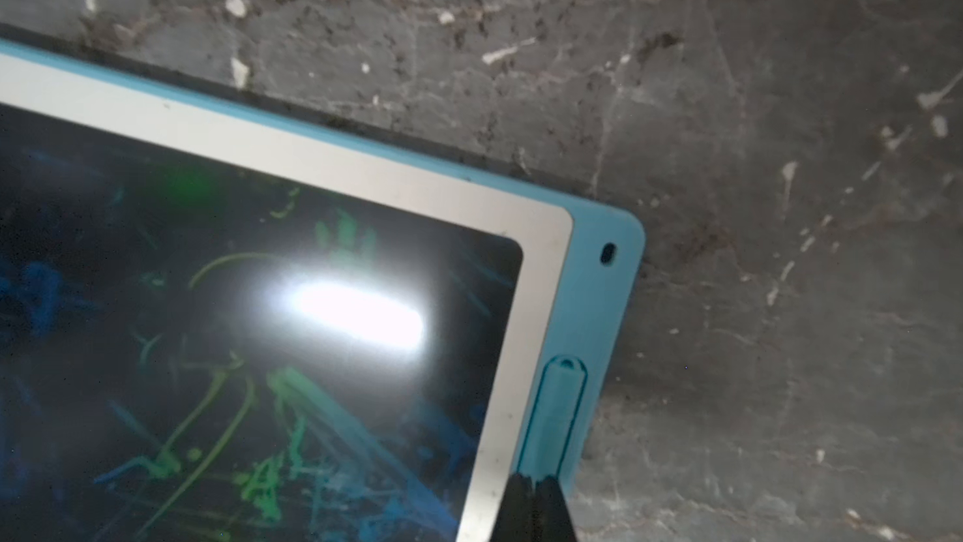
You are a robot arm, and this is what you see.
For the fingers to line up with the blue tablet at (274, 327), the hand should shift 6.2cm to the left.
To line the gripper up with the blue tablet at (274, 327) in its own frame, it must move 2.8cm up.
